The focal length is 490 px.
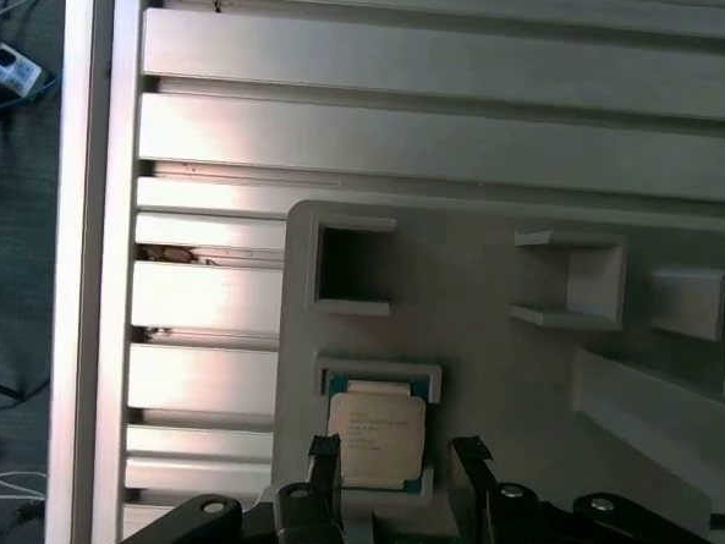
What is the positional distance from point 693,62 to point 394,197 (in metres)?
0.161

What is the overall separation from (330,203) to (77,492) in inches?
7.34

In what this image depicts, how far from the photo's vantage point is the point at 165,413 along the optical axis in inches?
9.32

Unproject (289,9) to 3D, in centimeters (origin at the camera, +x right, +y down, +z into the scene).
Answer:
(-3.5, -12.5, 22.7)

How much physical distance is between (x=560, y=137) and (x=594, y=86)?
0.030 metres

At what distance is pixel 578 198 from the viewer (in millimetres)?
235

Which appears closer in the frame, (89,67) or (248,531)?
(248,531)

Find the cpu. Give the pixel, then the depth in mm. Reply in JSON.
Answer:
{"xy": [374, 433], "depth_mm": 215}

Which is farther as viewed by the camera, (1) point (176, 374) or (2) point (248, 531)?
(1) point (176, 374)

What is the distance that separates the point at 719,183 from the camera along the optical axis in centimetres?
23.5

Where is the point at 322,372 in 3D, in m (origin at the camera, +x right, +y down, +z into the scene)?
(-0.018, 0.045, 0.217)

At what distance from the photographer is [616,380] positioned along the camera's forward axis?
199mm

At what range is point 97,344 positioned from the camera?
0.234 m

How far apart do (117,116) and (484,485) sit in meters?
0.221

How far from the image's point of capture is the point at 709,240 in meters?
0.231

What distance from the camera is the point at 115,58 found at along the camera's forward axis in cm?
22.5

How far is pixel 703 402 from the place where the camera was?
5.82 inches
